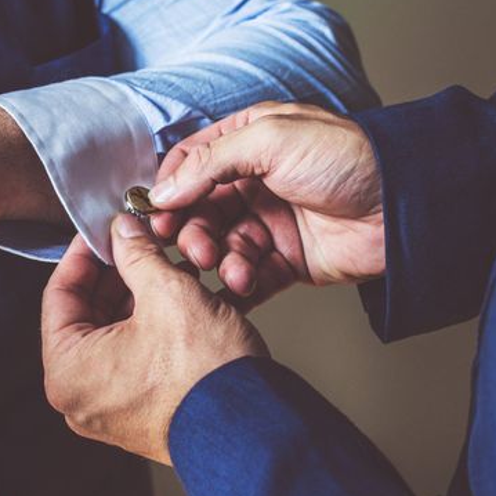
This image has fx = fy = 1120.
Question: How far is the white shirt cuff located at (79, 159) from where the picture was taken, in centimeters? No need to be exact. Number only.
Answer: 69

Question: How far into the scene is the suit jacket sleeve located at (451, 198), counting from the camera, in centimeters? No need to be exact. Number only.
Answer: 65

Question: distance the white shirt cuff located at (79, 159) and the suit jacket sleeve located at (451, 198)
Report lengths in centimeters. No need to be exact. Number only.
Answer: 22

